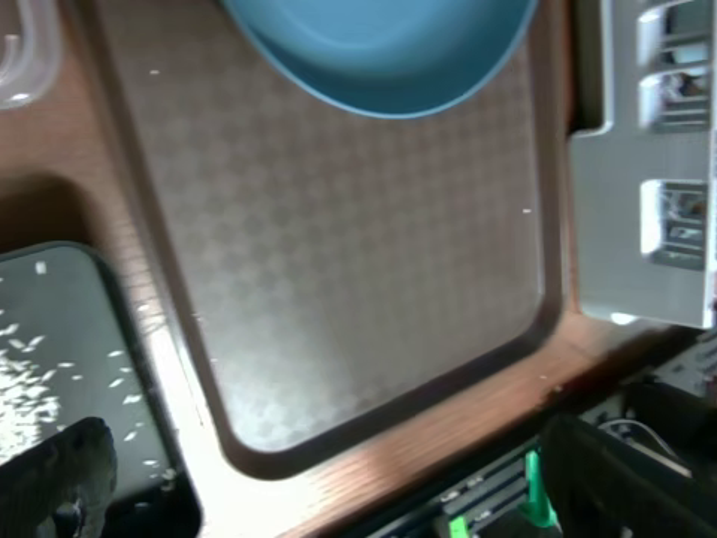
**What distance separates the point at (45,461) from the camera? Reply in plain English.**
That's 0.072 meters.

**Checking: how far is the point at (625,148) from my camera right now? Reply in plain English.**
I'd estimate 0.359 meters.

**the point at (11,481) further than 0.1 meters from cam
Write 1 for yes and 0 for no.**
0

